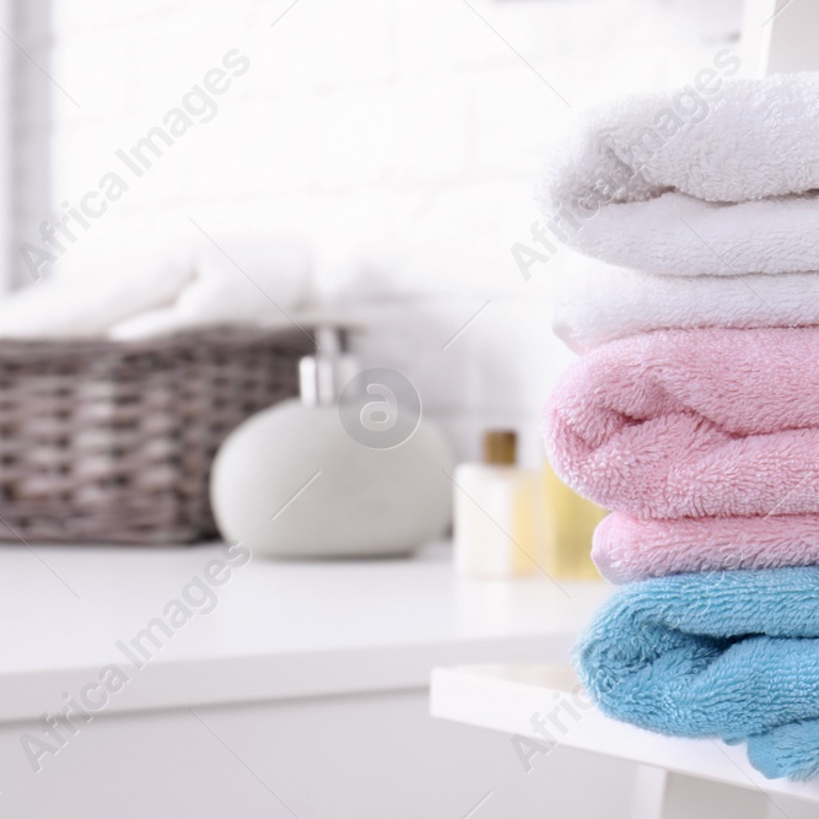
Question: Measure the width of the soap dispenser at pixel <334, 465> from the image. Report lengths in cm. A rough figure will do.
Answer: Somewhere near 12 cm.

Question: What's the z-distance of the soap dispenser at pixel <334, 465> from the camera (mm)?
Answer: Close to 1565 mm.

